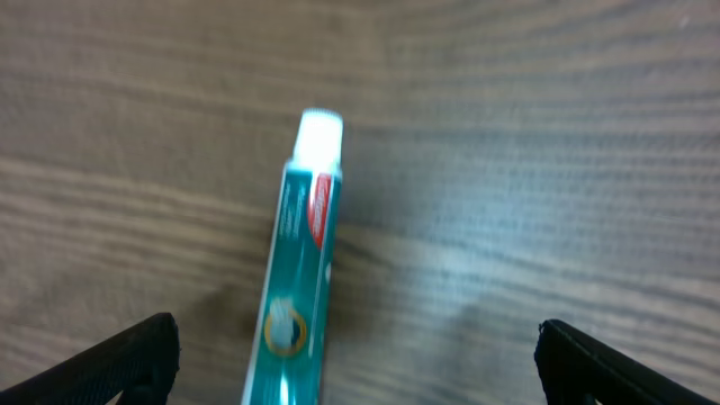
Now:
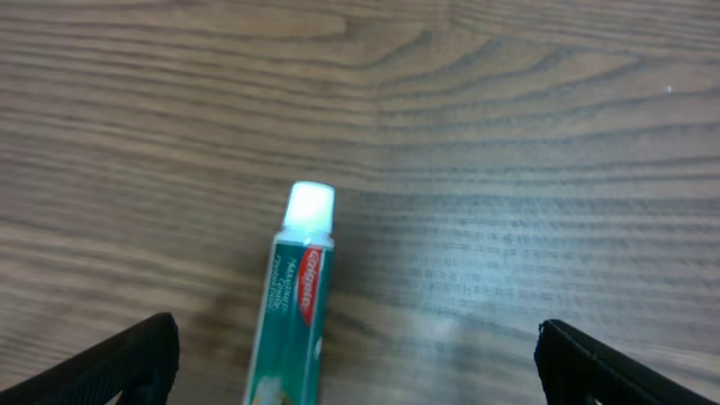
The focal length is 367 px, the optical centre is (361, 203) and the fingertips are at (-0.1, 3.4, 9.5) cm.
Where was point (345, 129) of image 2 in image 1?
[353, 65]
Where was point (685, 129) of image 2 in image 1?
[697, 63]
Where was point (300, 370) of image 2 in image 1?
[312, 291]
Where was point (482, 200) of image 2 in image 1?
[488, 136]
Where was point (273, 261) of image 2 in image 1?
[283, 190]
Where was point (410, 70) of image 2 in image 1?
[418, 5]
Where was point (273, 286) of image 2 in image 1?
[284, 213]
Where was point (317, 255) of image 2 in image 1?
[326, 184]
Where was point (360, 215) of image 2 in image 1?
[367, 151]
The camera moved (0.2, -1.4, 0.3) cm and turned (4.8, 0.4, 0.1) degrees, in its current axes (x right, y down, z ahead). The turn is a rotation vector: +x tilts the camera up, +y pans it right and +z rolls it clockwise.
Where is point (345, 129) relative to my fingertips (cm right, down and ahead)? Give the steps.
Match in image 1: (353, 65)
Lens distortion: small
Without the rotation = (353, 65) rotated by (-4.8, -0.4, -0.1) degrees = (350, 99)
Parallax in y = 99 - 129 = -30 px
Pixels from centre = 99 - 203 = -104 px
Depth = (focal length * move down - pixels from centre * move ahead) / parallax = (367 * (-1.4) - (-104) * 0.3) / (-30) = (-513.8 - (-31.2)) / (-30) = -482.6 / (-30) = 16.1 cm
Right of the camera = (x - centre x) * depth / focal length = (345 - 361) * 16.1 / 367 = -0.7 cm
Down from the camera = (y - centre y) * depth / focal length = (129 - 203) * 16.1 / 367 = -3.2 cm
From the fingertips = (right, down, depth) - fingertips = (-0.7, -3.2, 16.1) - (-0.1, 3.4, 9.5) = (-0.6, -6.6, 6.6) cm
Between the fingers? no
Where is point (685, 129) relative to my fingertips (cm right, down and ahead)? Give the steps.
Match in image 1: (697, 63)
Lens distortion: small
Without the rotation = (697, 63) rotated by (-4.8, -0.4, -0.1) degrees = (683, 97)
Parallax in y = 97 - 129 = -32 px
Pixels from centre = 97 - 203 = -106 px
Depth = (focal length * move down - pixels from centre * move ahead) / parallax = (367 * (-1.4) - (-106) * 0.3) / (-32) = (-513.8 - (-31.8)) / (-32) = -482 / (-32) = 15.1 cm
Right of the camera: about 13.6 cm
Down from the camera: about -3.1 cm
From the fingertips = (right, down, depth) - fingertips = (13.6, -3.1, 15.1) - (-0.1, 3.4, 9.5) = (13.7, -6.5, 5.6) cm
Between the fingers? no
